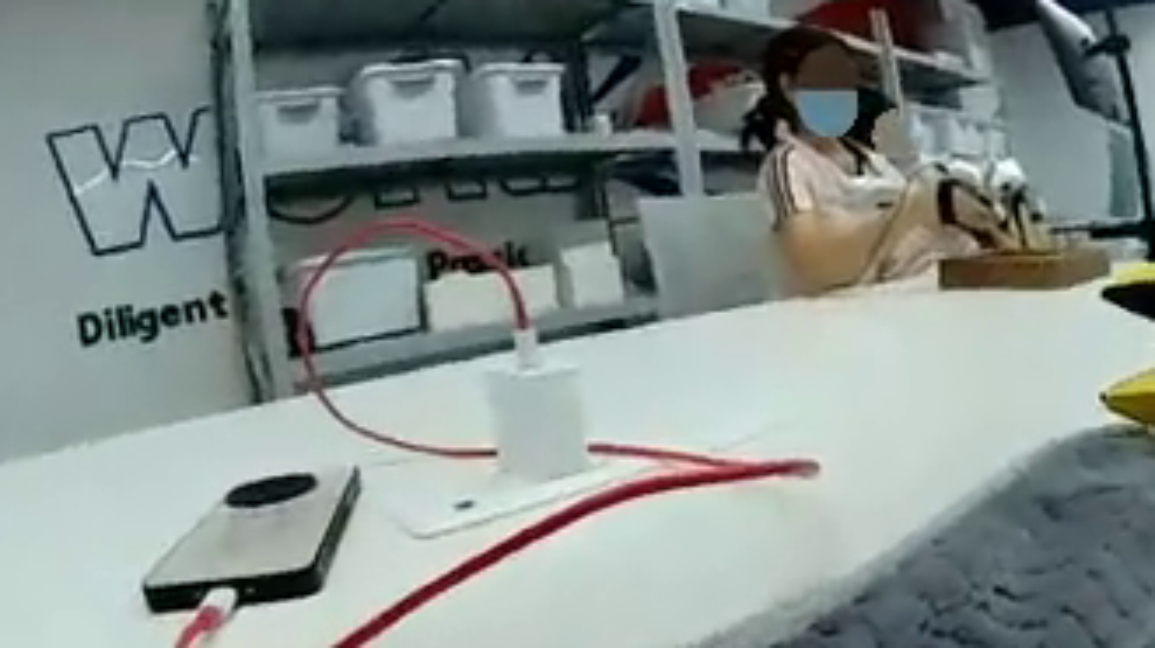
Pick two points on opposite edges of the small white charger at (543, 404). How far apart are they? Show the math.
True size ≈ 4.5 cm
Endpoints: (494, 411), (581, 399)
Size in the image = sqrt((581 - 494)^2 + (411 - 399)^2) = 88 px
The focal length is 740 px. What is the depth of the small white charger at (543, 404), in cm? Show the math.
Distance from the camera = focal length * true size / size in the image = 740 * 4.5 / 88 = 37.8 cm
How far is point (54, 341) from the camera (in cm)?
202.8
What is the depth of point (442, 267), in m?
2.726
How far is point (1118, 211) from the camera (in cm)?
152.4
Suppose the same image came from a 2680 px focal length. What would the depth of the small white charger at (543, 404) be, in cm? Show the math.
Distance from the camera = focal length * true size / size in the image = 2680 * 4.5 / 88 = 137.0 cm
